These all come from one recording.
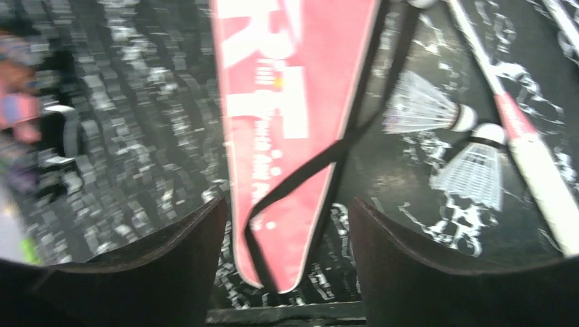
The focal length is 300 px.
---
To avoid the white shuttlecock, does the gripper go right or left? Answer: left
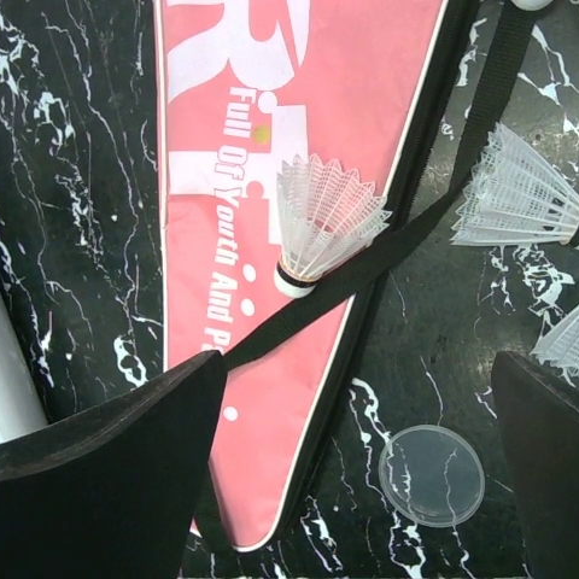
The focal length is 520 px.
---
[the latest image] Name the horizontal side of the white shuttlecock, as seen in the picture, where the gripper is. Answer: left
